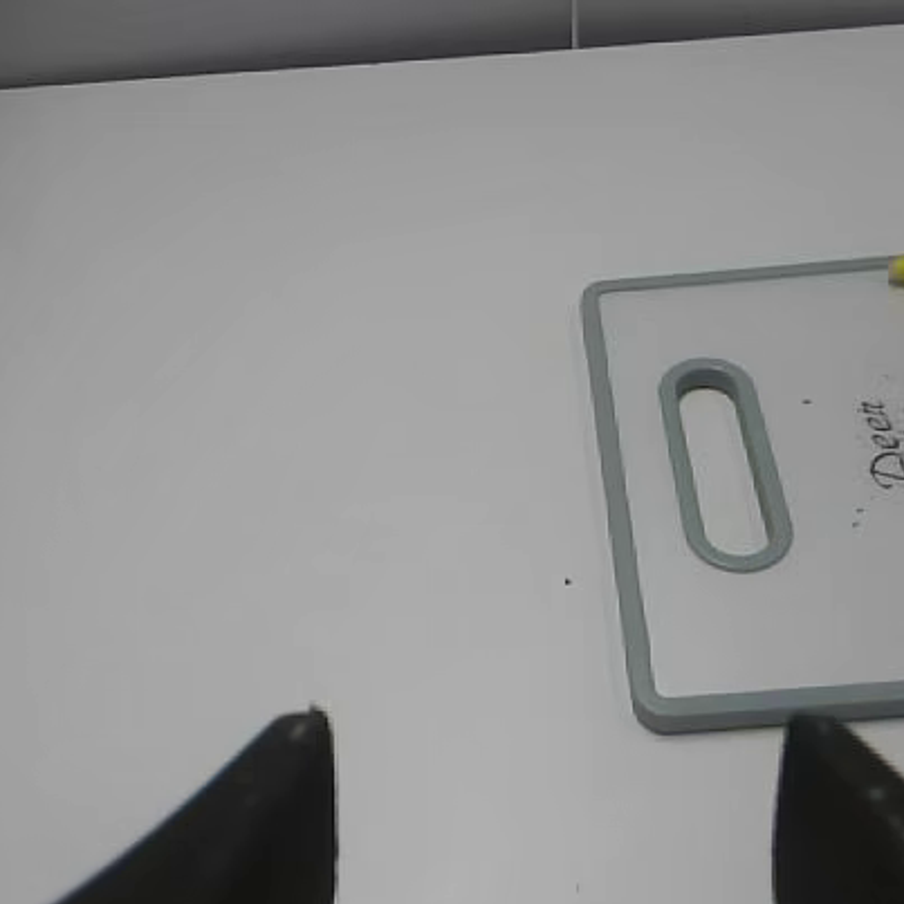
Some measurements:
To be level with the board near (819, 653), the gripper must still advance 9.3 inches.
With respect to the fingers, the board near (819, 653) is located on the right.
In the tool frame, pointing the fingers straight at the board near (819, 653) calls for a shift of 3.7 inches right and 4.3 inches down.
